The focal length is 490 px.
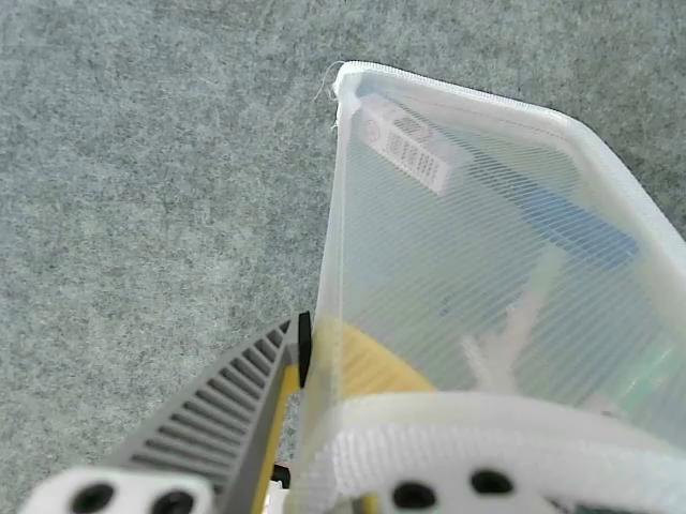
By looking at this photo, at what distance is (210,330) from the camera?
19.4 cm

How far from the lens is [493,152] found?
7.34 inches

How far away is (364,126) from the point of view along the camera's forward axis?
0.181 m

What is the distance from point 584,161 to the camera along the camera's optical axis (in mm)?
183

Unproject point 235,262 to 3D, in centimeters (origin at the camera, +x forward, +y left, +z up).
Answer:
(19.3, 3.8, -0.4)

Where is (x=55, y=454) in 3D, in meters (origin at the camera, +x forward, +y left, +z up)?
(0.197, 0.112, -0.082)

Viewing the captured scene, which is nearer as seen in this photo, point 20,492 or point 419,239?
point 419,239

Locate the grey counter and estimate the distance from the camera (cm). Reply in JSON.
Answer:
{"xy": [138, 162], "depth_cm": 18.5}

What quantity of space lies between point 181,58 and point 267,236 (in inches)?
2.85

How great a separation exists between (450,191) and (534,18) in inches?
3.02

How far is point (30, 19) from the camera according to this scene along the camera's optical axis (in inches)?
7.03

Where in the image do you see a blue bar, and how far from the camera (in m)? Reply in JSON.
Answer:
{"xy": [567, 230], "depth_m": 0.177}

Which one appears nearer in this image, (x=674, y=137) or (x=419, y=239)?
(x=419, y=239)

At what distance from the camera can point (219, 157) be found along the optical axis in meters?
0.186

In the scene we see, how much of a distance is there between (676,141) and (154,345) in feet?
0.767

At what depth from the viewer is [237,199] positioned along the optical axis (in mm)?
189

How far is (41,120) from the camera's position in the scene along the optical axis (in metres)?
0.181

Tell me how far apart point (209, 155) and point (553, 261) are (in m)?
0.132
